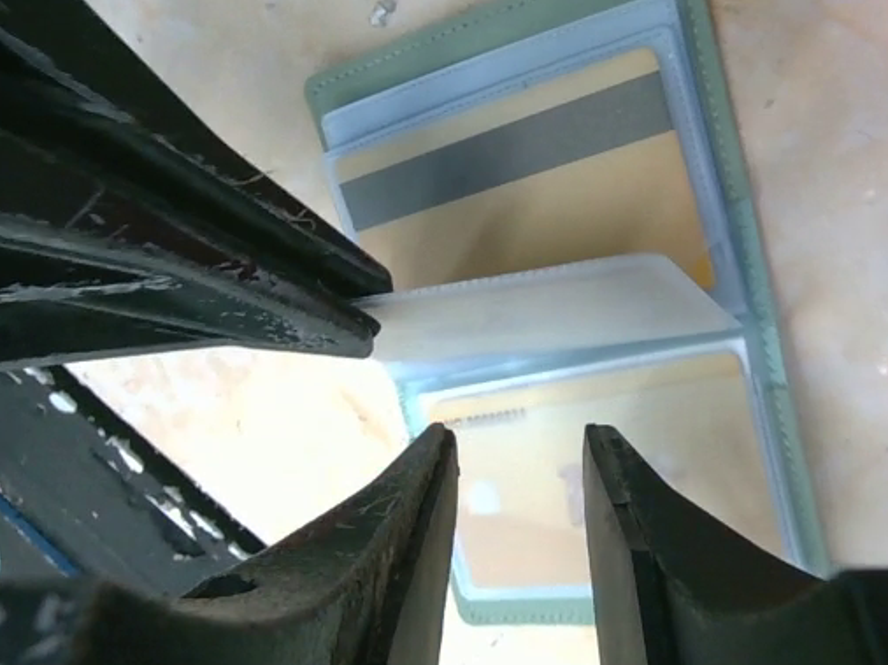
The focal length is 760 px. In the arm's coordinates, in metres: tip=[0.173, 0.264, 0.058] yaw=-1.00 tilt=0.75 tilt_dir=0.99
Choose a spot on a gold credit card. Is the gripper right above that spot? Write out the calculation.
Gold credit card: at (539, 181)
Spot straight below the gripper: (591, 380)
Offset right in the picture ~ -0.011 m
Offset up in the picture ~ 0.049 m
Picture right, in the arm's axes = (cos(yaw), sin(yaw)) = (cos(-1.00), sin(-1.00)) = (0.540, -0.841)
Picture up, in the arm's axes = (-sin(yaw), cos(yaw)) = (0.841, 0.540)
Move = offset right * picture right + offset up * picture up = -0.011 * (0.540, -0.841) + 0.049 * (0.841, 0.540) = (0.035, 0.036) m
Goal = tip + move = (0.173, 0.264) + (0.035, 0.036) = (0.208, 0.300) m
Distance to move = sqrt(0.035**2 + 0.036**2) = 0.050 m
Lined up (within 0.02 m)? 0.050 >= 0.02, so no
